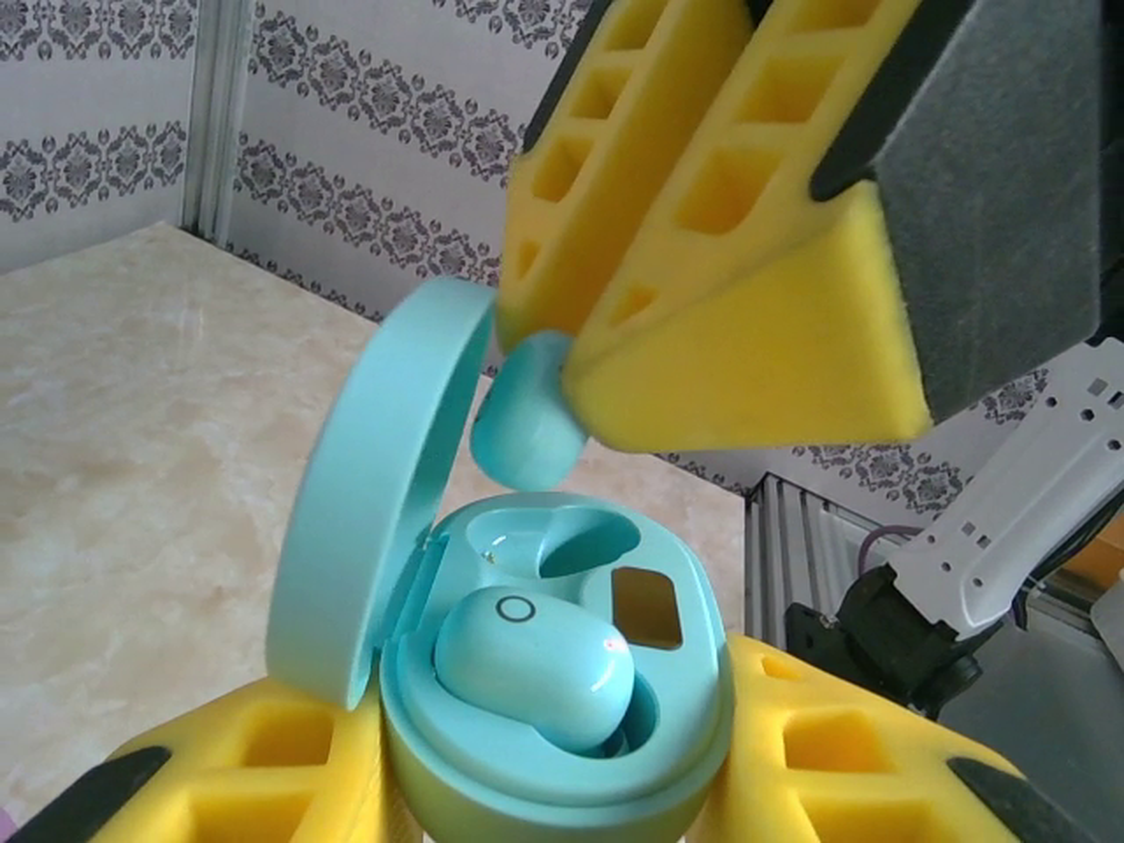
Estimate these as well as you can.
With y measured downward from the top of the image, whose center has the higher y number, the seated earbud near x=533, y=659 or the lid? the seated earbud
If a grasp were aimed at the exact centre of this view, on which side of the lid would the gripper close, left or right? right
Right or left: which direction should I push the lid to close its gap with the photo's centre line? right
